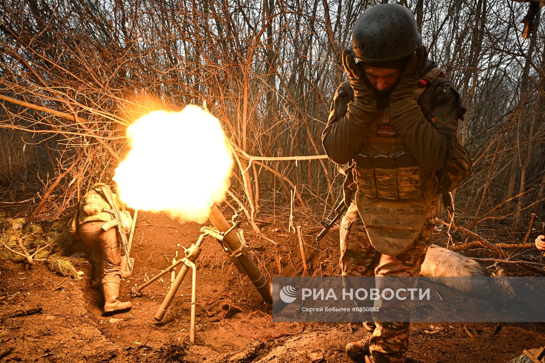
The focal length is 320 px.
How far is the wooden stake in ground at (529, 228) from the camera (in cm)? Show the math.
Opposite edges: (533, 213), (525, 243)
Real span ~ 29.4 cm
Apparent span = sqrt((533 - 525)**2 + (243 - 213)**2) = 31 px
Depth = focal length * real span / apparent span = 320 * 29.4 / 31 = 303.5 cm
